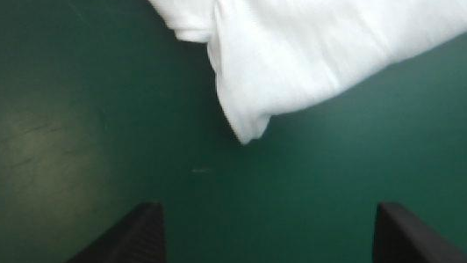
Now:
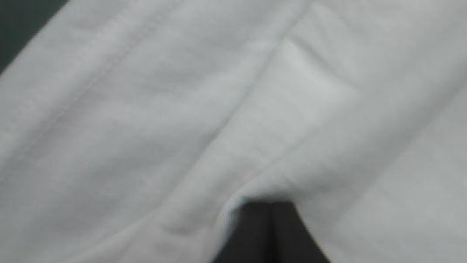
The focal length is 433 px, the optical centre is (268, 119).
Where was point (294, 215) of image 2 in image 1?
on the gripper
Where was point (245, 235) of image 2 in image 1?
on the gripper
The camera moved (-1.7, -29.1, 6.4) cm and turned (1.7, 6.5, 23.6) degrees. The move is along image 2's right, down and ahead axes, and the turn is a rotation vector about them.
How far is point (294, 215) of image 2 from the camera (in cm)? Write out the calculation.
Match in image 1: it moves with the camera, so can't triangulate
Depth by eye ≈ 10.6 cm
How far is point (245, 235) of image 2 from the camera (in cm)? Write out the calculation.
Match in image 1: it moves with the camera, so can't triangulate
Depth by eye ≈ 9.6 cm
